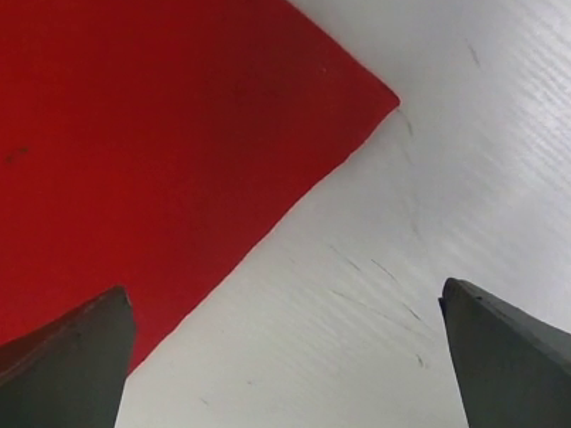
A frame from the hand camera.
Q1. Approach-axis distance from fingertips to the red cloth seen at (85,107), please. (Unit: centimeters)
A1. 7.6 cm ahead.

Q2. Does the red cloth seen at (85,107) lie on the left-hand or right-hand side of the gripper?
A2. I'm going with left.

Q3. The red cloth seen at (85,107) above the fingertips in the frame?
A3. Yes.

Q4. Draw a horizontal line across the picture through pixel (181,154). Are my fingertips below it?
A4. Yes.

